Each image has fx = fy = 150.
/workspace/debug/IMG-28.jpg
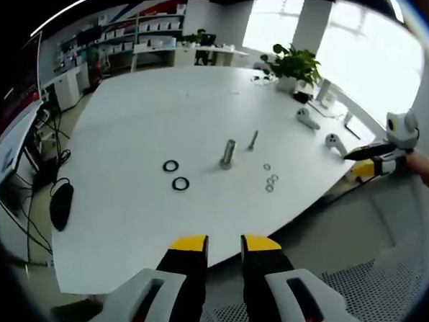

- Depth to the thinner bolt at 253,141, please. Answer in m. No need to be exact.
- Approximately 0.38 m.
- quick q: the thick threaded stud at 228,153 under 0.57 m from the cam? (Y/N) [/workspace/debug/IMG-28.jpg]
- Y.
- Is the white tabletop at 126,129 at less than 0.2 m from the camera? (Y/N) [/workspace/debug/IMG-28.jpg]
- N.
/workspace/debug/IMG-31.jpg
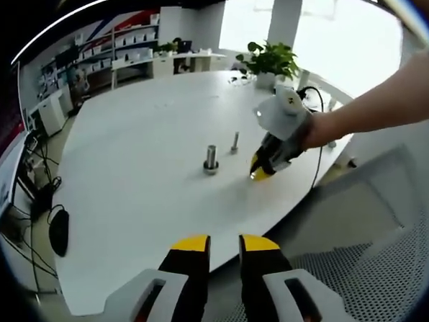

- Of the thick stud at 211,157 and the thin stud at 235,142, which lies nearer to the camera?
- The thick stud.
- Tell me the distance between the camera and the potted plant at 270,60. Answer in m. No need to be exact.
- Approximately 0.76 m.
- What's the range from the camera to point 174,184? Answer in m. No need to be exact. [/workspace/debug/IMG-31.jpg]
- Approximately 0.32 m.
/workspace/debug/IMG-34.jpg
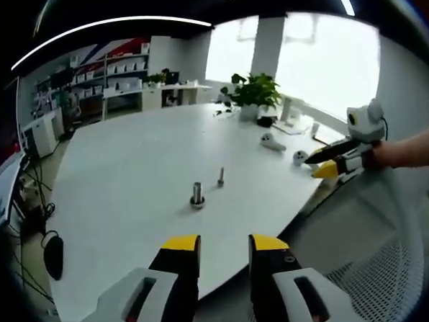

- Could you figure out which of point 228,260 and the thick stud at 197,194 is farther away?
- The thick stud at 197,194.
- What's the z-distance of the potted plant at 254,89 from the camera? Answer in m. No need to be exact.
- Approximately 0.91 m.
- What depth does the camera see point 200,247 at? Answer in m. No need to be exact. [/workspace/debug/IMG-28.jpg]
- Approximately 0.09 m.
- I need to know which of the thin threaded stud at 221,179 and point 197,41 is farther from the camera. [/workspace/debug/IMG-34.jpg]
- Point 197,41.
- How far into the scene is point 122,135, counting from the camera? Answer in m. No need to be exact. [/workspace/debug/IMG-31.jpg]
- Approximately 0.44 m.
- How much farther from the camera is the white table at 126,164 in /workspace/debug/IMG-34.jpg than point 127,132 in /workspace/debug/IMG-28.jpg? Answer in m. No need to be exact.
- 0.08 m.
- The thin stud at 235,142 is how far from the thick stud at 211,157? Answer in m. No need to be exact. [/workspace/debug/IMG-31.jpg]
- Approximately 0.10 m.
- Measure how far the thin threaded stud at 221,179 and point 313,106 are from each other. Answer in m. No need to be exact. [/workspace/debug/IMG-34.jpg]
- Approximately 2.58 m.
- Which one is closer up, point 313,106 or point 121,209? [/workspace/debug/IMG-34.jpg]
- Point 121,209.
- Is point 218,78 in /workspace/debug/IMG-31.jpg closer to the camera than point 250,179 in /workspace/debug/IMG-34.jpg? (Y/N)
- N.
